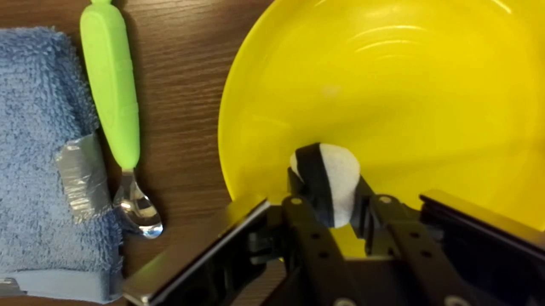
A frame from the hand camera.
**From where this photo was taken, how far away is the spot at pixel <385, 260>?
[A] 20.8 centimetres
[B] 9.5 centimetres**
[B] 9.5 centimetres

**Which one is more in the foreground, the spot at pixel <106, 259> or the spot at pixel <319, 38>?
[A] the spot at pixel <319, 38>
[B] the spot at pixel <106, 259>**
[A] the spot at pixel <319, 38>

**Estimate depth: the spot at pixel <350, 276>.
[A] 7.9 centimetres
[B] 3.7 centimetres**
[A] 7.9 centimetres

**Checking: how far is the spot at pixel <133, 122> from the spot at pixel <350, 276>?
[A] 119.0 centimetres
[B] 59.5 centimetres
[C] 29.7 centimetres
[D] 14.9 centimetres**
[D] 14.9 centimetres

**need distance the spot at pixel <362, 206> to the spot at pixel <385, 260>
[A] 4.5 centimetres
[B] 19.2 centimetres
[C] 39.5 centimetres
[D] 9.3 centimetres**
[A] 4.5 centimetres

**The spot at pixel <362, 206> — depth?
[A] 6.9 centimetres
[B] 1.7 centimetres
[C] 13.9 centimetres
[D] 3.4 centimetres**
[C] 13.9 centimetres

